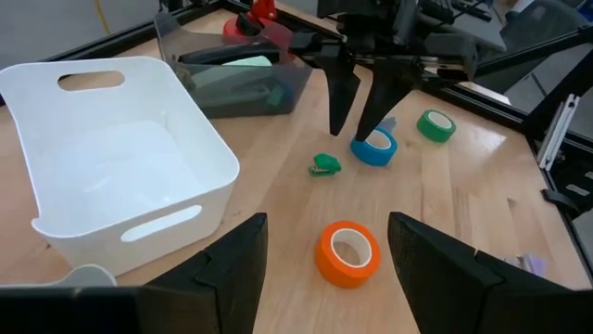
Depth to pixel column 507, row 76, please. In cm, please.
103.5

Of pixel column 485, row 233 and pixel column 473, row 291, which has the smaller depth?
pixel column 473, row 291

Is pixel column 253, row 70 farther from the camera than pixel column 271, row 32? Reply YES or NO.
NO

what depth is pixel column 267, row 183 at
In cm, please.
35.6

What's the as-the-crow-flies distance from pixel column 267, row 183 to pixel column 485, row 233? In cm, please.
29.5

